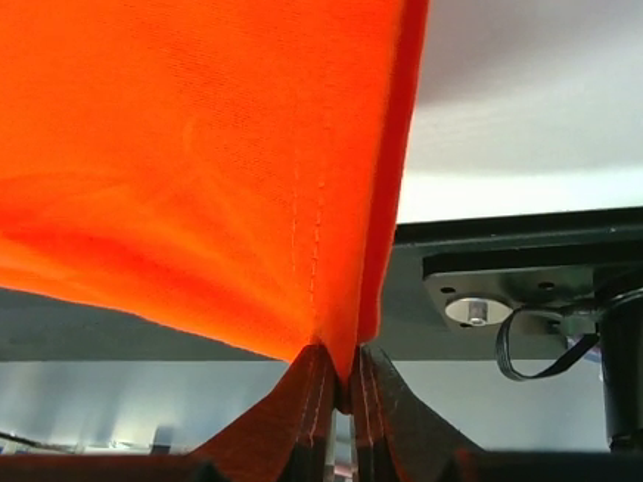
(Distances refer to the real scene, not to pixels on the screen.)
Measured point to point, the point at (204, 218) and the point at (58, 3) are 7.1 cm apart.
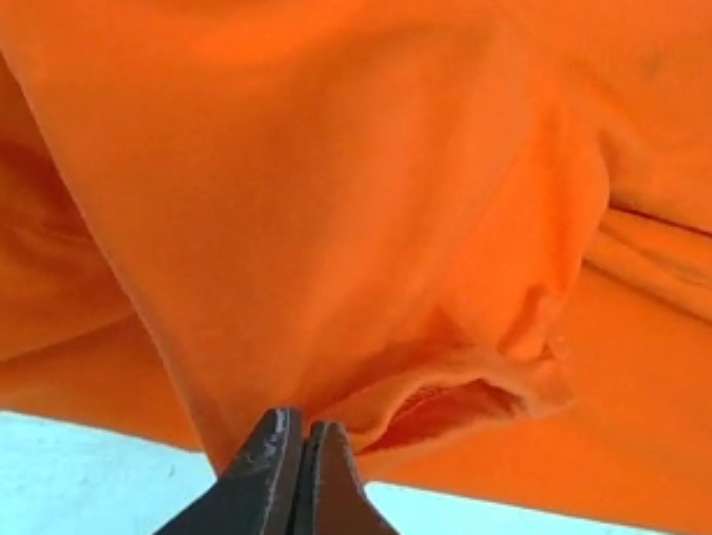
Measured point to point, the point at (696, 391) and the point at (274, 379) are 18.9 cm apart.
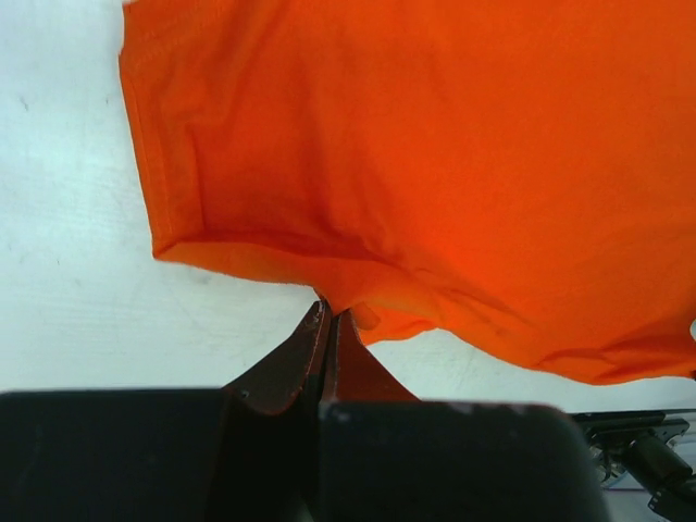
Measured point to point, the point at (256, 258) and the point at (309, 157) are 7.1 cm apart.
